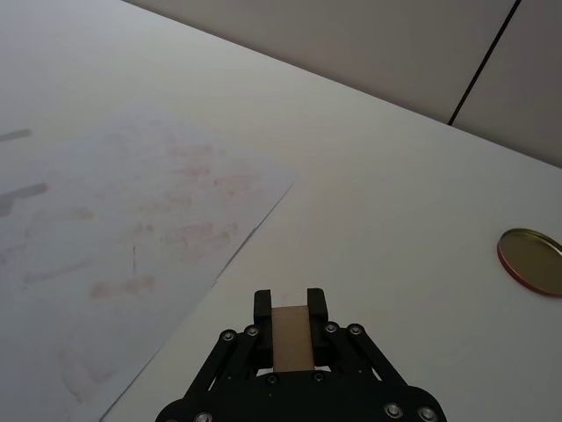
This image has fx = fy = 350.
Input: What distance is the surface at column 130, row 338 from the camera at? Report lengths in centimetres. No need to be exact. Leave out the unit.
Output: 22
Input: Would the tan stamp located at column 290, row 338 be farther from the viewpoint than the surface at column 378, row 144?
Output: No
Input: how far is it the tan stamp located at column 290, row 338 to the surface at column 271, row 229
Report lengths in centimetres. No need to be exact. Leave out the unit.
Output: 15
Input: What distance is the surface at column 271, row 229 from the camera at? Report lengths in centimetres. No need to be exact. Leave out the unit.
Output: 30
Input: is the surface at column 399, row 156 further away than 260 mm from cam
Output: Yes
